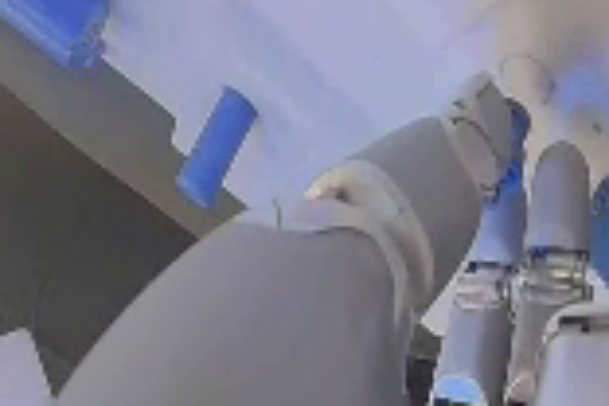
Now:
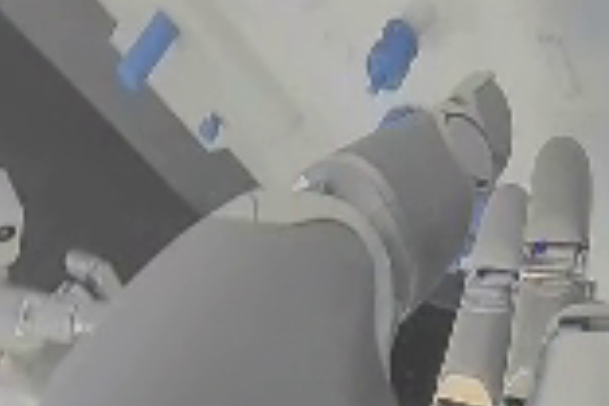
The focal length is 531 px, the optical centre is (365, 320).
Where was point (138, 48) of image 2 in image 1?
[204, 146]
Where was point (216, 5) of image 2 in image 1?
[312, 58]
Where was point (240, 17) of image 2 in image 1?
[352, 68]
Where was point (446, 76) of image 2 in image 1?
out of view
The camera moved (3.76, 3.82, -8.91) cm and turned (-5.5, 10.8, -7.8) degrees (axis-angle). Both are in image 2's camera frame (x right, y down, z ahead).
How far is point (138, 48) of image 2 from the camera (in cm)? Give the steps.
In image 1: (204, 146)
Lens distortion: too large to triangulate
Estimated depth ≈ 27.0 cm
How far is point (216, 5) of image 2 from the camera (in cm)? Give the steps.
In image 1: (312, 58)
Lens distortion: too large to triangulate
Estimated depth ≈ 24.1 cm
